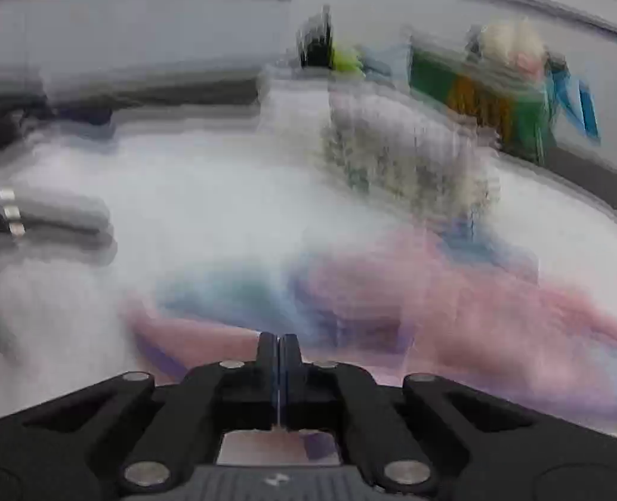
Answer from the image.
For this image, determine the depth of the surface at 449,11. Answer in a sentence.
The distance between the lens and the surface at 449,11 is 2.44 m.

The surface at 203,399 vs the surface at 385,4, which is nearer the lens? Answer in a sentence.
Out of the surface at 203,399 and the surface at 385,4, closest to the camera is the surface at 203,399.

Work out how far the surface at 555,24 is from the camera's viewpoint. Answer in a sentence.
From where the picture was taken, the surface at 555,24 is about 2.04 m away.

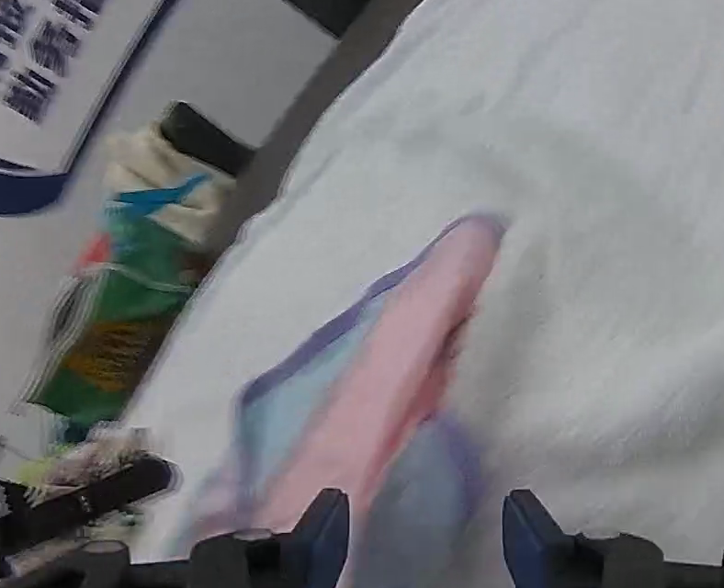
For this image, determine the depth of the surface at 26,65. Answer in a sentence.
The distance between the lens and the surface at 26,65 is 2.47 m.

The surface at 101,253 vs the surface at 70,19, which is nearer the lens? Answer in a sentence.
Out of the surface at 101,253 and the surface at 70,19, closest to the camera is the surface at 101,253.

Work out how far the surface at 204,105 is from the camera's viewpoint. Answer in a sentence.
From where the picture was taken, the surface at 204,105 is about 2.60 m away.

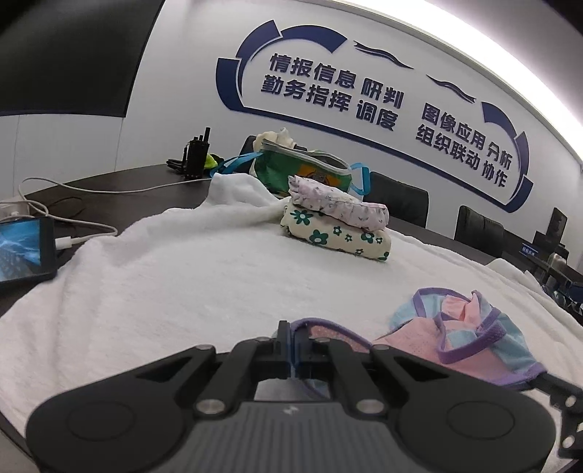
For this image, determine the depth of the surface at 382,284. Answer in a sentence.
The distance between the lens and the surface at 382,284 is 0.37 m.

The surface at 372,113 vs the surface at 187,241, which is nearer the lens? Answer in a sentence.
Out of the surface at 372,113 and the surface at 187,241, closest to the camera is the surface at 187,241.

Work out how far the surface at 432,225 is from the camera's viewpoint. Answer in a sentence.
From where the picture was taken, the surface at 432,225 is about 2.71 m away.

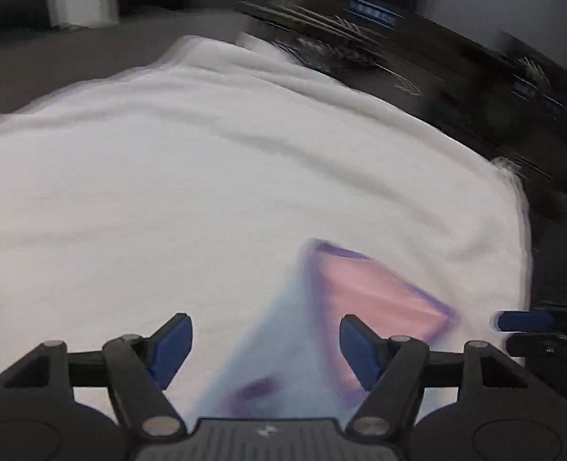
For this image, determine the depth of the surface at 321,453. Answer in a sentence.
The distance between the lens and the surface at 321,453 is 0.05 m.

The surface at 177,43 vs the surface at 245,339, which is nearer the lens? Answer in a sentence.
Out of the surface at 177,43 and the surface at 245,339, closest to the camera is the surface at 245,339.

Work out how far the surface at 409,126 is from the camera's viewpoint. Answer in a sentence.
From where the picture was taken, the surface at 409,126 is about 0.61 m away.

